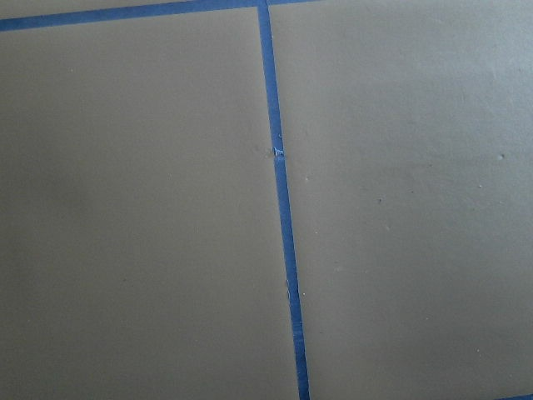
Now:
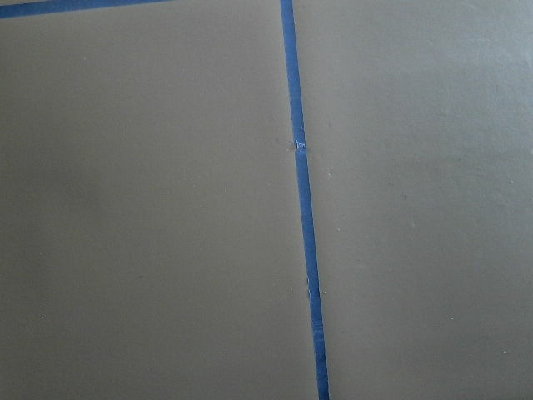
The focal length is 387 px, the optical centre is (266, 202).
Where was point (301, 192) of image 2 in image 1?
[280, 197]
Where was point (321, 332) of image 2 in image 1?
[300, 332]
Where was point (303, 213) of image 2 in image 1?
[282, 217]
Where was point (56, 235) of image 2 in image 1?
[42, 239]
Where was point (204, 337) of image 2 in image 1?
[187, 339]
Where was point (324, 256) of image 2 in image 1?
[302, 258]
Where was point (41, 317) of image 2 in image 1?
[27, 320]
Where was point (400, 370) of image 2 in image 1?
[377, 369]
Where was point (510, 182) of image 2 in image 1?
[479, 186]
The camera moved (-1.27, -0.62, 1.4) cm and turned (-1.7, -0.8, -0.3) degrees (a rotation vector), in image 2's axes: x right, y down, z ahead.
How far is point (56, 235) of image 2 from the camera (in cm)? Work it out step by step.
Match in image 1: (42, 239)
Lens distortion: small
With the camera's turn undone = (42, 239) rotated by (1.7, 0.8, 0.3) degrees = (50, 226)
Disparity in y = 226 - 235 = -9 px, too small to triangulate
Estimated depth ~ 33.1 cm
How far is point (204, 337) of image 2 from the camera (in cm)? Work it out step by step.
Match in image 1: (187, 339)
Lens distortion: small
With the camera's turn undone = (187, 339) rotated by (1.7, 0.8, 0.3) degrees = (193, 325)
Disparity in y = 325 - 337 = -12 px
Pixels from centre = 325 - 202 = 123 px
Depth = (focal length * move down - pixels from centre * move ahead) / disparity = (387 * (-0.62) - 123 * 1.4) / (-12) = (-239.94 - 172.2) / (-12) = -412.14 / (-12) = 34.3 cm
